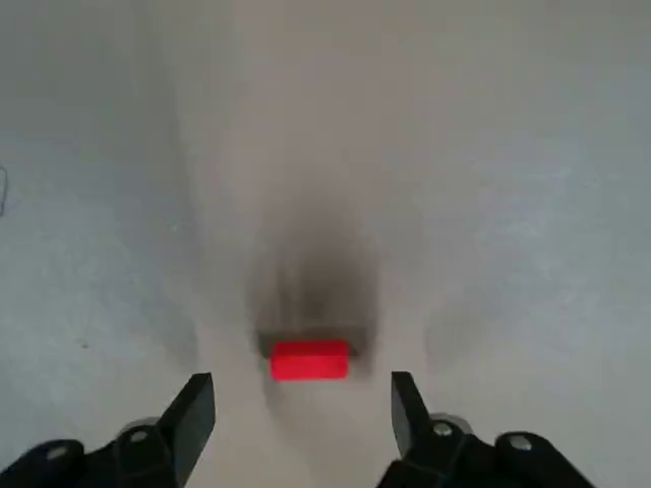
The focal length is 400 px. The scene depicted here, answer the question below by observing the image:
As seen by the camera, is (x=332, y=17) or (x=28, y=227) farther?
(x=28, y=227)

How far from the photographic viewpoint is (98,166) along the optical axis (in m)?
0.15

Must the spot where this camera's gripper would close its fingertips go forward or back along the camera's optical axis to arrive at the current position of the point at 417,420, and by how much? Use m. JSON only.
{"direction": "back", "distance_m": 0.046}

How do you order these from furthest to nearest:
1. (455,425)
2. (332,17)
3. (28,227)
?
(28,227) → (332,17) → (455,425)

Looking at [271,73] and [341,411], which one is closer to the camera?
[271,73]

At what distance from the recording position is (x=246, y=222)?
0.16m

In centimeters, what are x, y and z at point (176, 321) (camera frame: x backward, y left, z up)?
(-16.9, 6.5, -3.3)

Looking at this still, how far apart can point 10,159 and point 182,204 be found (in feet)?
0.23

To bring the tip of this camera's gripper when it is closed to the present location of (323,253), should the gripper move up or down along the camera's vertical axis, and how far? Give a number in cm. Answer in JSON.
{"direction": "up", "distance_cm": 5.1}

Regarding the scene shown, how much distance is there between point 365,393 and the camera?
174 millimetres

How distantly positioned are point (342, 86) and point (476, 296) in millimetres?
98

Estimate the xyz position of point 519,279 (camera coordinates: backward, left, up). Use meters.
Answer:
(-0.158, -0.078, -0.013)

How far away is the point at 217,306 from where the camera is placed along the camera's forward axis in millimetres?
167

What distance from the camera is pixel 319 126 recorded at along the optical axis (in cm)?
14.7

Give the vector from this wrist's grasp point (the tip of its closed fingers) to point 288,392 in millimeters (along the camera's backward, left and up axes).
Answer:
(-20, 9, -11)

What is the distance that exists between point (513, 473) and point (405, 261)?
8.3 centimetres

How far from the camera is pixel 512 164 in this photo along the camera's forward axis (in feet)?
0.48

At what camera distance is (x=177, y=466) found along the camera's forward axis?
109 mm

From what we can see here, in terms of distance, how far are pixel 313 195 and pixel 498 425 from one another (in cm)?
13.2

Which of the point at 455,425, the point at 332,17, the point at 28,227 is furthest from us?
the point at 28,227

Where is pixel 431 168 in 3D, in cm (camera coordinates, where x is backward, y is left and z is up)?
(-14.9, -4.0, 2.9)

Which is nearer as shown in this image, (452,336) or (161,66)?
(161,66)

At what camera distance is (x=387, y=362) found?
170 mm

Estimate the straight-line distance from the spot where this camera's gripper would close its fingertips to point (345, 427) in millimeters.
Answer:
41

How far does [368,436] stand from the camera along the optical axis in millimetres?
180

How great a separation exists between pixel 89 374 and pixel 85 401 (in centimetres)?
1.4

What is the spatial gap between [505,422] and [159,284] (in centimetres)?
16.3
